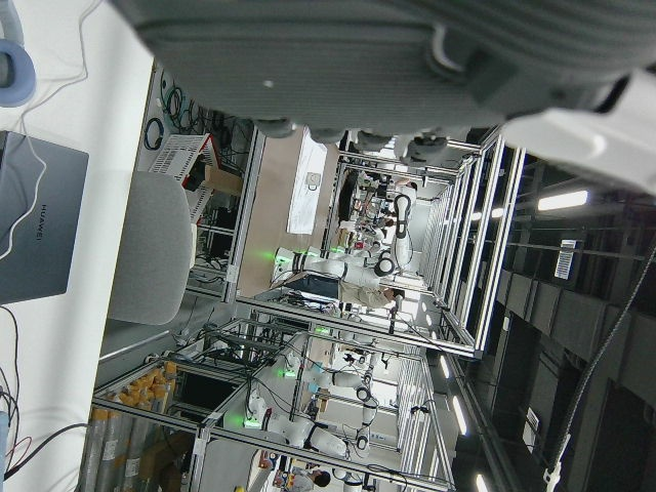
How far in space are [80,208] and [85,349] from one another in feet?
0.998

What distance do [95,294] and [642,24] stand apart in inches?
43.48

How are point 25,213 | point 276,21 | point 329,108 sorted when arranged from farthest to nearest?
1. point 25,213
2. point 329,108
3. point 276,21

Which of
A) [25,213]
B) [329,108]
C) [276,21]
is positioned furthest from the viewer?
[25,213]

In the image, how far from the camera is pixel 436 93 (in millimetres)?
105

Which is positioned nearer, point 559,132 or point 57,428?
point 559,132

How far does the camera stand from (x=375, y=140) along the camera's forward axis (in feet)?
0.656

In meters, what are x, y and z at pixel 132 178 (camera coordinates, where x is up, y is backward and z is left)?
(0.158, -1.147, 0.477)

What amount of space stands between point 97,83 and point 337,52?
3.359 feet

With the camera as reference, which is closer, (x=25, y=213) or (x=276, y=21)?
(x=276, y=21)

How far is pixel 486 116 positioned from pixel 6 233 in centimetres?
98.3

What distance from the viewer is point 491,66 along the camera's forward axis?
8.9 cm

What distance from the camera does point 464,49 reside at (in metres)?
0.091

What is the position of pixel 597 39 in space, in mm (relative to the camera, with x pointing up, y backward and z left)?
(34, -78, -44)

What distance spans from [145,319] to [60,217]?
363 millimetres

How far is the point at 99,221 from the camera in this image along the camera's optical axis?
3.294ft

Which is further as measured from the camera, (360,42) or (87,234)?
(87,234)

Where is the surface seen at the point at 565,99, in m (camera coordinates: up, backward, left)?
(0.028, -0.092, -0.046)

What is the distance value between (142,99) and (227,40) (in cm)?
105.6

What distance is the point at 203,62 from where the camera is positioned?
0.338 feet

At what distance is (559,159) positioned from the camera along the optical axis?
0.120m

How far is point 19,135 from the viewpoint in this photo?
84.8 cm

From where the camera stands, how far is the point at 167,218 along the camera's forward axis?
115.4cm
